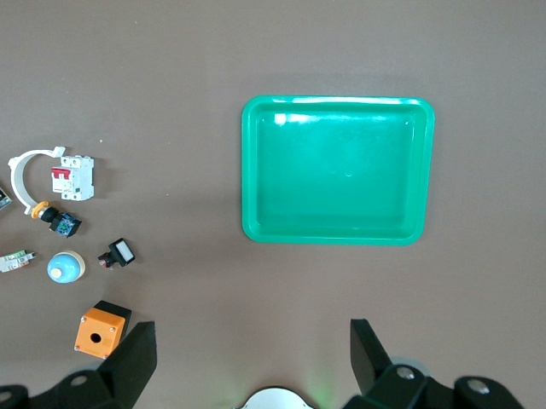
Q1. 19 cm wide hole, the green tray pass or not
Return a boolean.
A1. false

